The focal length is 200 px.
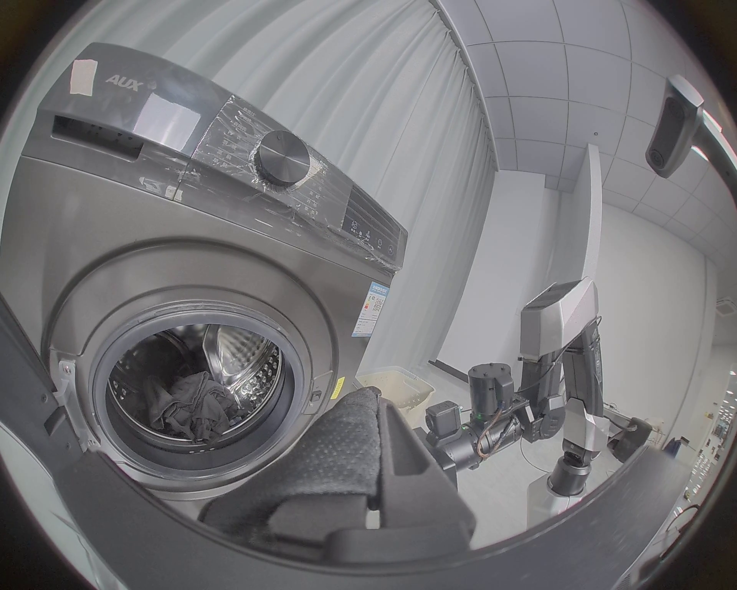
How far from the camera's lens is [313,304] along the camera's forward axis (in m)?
0.286

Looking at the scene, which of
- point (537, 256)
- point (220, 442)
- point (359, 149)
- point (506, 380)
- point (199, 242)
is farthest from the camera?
point (537, 256)

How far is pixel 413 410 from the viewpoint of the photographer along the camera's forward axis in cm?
73.0

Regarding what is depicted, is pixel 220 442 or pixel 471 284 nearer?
pixel 220 442

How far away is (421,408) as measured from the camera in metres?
0.812

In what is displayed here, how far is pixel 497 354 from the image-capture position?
2.000 metres

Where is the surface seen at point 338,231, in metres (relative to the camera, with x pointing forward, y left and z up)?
(0.258, 0.040, 0.084)

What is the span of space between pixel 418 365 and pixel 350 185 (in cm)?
210.0

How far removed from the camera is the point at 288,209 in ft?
0.656

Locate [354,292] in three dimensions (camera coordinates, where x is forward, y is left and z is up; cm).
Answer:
(33.6, 2.4, 0.4)

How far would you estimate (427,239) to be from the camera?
133.3 cm

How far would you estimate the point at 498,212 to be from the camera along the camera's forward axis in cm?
216.3

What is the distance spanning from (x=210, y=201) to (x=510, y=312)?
2586 millimetres

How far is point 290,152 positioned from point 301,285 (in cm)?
16.1

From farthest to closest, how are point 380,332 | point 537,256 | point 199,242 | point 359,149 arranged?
point 537,256
point 380,332
point 359,149
point 199,242

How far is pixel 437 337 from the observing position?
216.5cm

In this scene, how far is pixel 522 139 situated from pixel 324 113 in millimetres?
2561

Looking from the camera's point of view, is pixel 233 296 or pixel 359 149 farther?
pixel 359 149

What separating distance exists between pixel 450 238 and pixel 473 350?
1.399m

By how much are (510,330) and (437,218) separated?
161.4cm

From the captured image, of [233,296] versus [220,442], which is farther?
[220,442]

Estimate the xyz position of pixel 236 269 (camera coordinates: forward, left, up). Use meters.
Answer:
(0.193, 0.144, 0.028)

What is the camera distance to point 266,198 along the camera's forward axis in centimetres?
18.0
